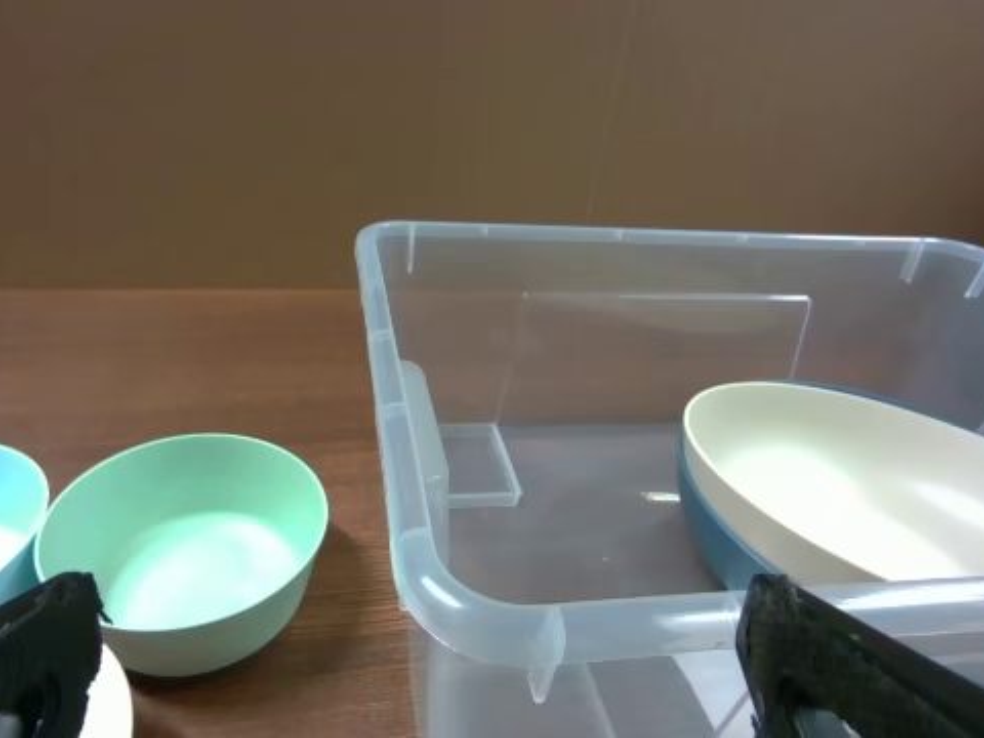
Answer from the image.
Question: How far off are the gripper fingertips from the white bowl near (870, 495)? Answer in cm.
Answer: 36.0 cm

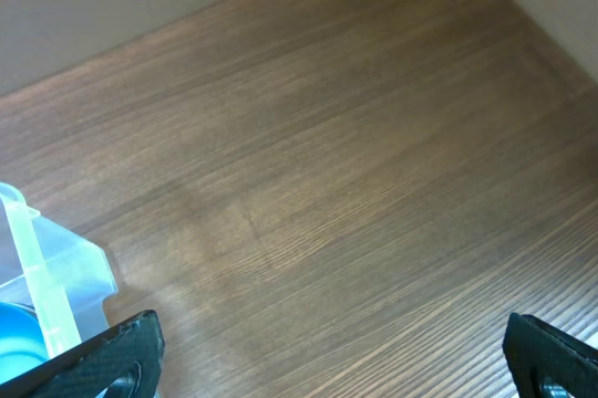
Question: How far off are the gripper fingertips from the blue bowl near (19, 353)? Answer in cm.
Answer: 38.5 cm

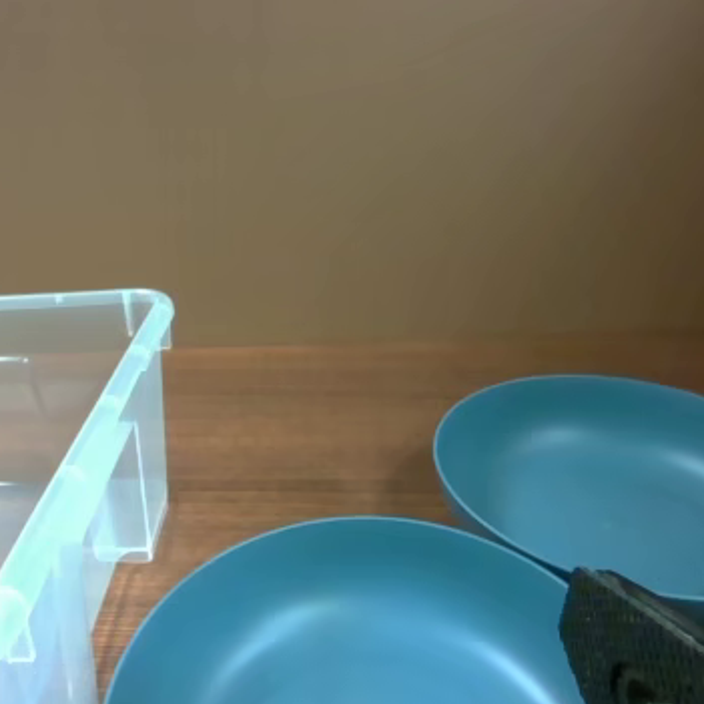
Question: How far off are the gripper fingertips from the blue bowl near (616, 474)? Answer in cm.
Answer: 38.0 cm

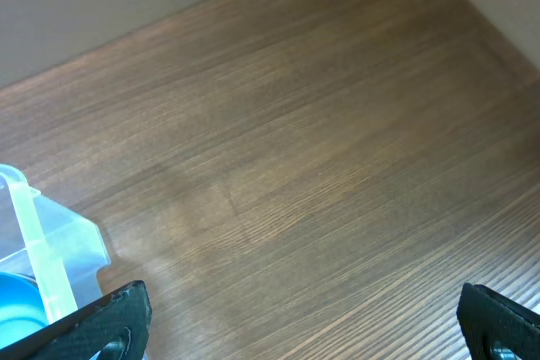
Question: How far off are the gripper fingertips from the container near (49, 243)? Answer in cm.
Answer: 28.3 cm

